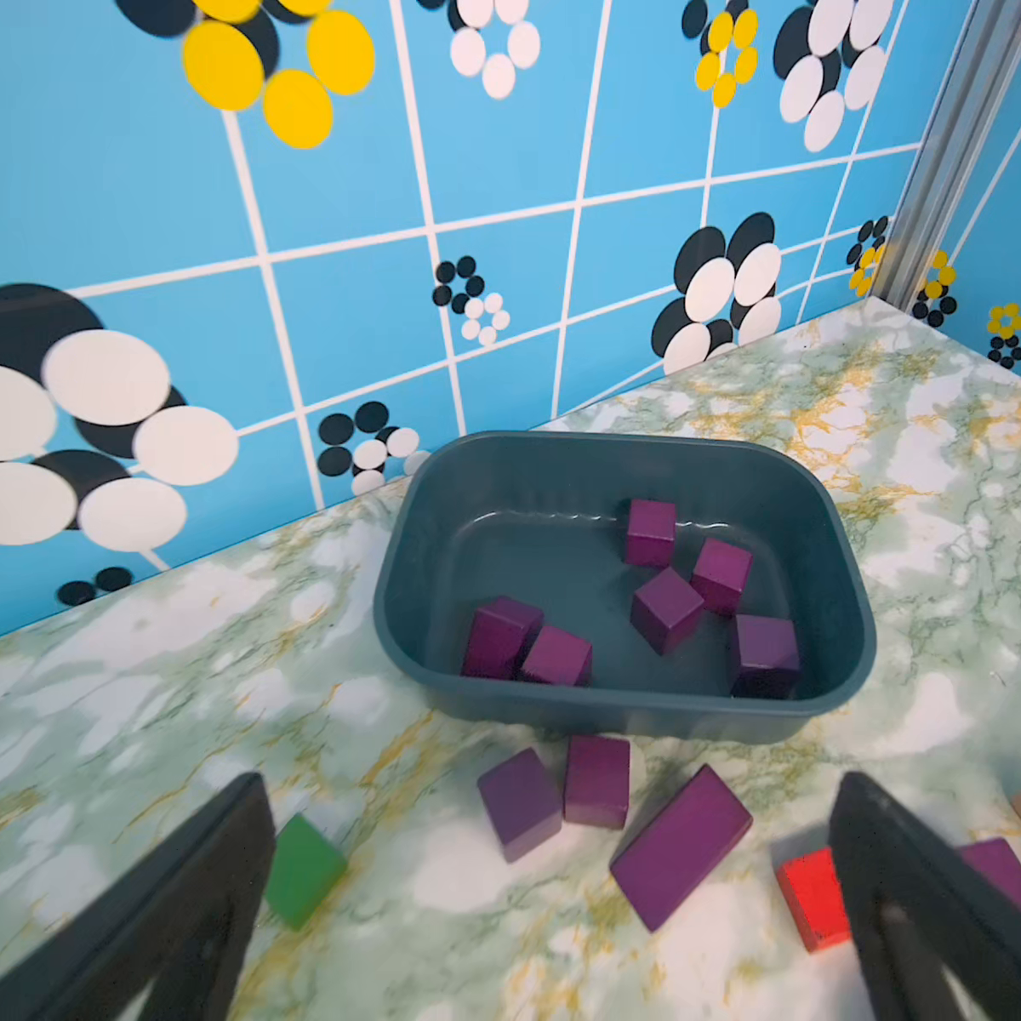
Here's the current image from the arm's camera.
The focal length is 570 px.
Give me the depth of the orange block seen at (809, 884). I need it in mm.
Close to 246 mm.
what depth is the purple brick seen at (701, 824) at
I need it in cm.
It's 26.0 cm away.
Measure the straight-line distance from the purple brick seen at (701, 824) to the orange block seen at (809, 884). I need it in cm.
Around 4.8 cm, point to point.
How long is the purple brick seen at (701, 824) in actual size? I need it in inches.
Roughly 2.5 in at its longest.
